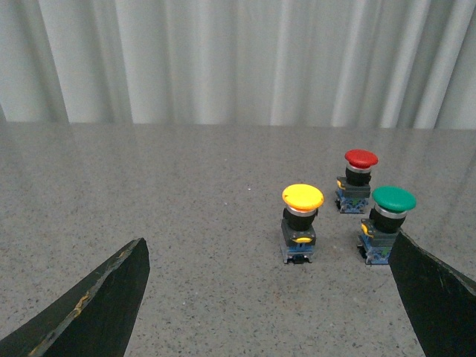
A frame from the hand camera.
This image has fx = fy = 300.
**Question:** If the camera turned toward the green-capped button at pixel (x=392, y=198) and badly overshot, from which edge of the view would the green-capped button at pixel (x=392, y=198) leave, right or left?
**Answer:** Left

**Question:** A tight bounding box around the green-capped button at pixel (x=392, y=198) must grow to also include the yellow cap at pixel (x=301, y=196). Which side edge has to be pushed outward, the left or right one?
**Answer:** Left

